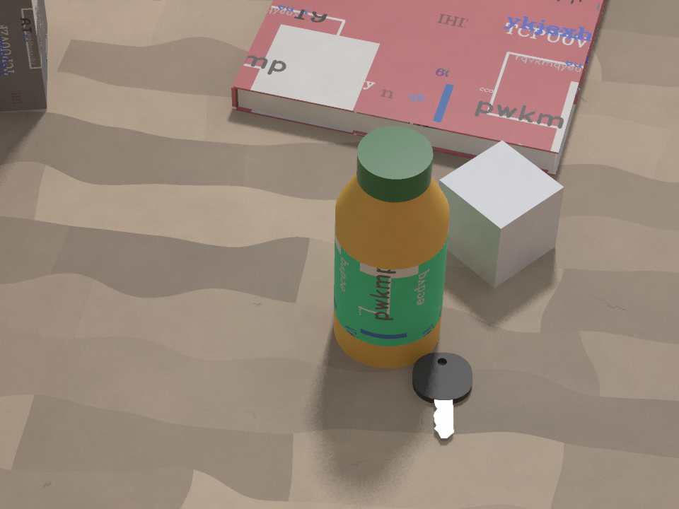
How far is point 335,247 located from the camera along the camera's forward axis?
0.765m

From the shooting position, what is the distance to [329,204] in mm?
859

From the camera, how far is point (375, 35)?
0.916 m

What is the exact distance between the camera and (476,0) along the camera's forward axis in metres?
0.935

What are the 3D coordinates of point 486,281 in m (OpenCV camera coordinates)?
(0.066, 0.012, 0.828)

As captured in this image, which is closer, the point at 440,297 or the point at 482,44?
the point at 440,297

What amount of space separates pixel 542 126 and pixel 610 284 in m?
0.090

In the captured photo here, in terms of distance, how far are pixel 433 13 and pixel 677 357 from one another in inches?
9.09

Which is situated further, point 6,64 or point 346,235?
point 6,64

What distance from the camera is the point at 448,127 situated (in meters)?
0.872

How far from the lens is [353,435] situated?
30.30 inches

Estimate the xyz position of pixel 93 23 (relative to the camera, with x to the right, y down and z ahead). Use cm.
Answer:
(-12.6, -11.8, 94.3)

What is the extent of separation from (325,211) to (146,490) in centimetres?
17.3

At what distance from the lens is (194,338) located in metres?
0.804

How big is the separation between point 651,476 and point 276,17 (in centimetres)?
31.1

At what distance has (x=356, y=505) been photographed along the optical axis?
74.6 cm

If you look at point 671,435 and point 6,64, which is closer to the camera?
point 671,435

